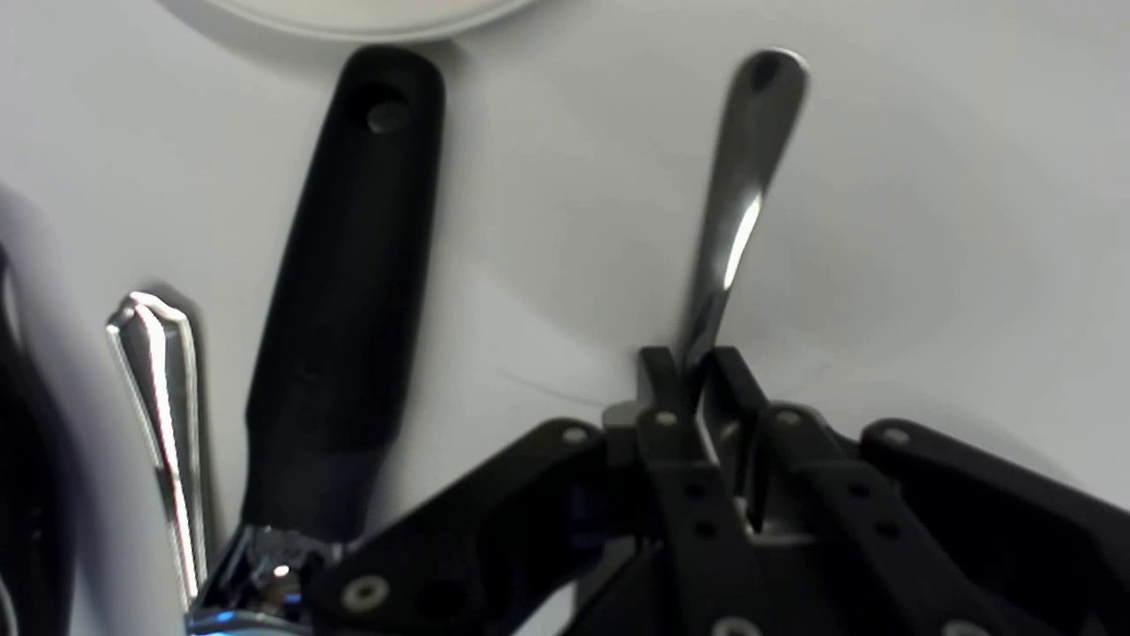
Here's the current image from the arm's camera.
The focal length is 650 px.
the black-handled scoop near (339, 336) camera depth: 6.0 in.
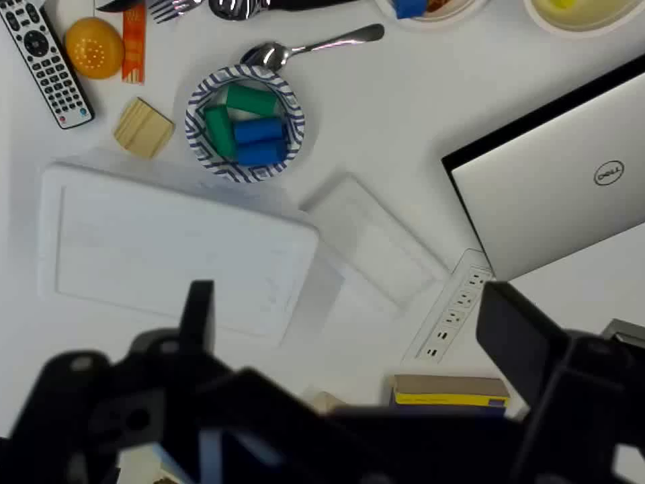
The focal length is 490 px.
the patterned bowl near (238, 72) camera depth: 23.3 in.
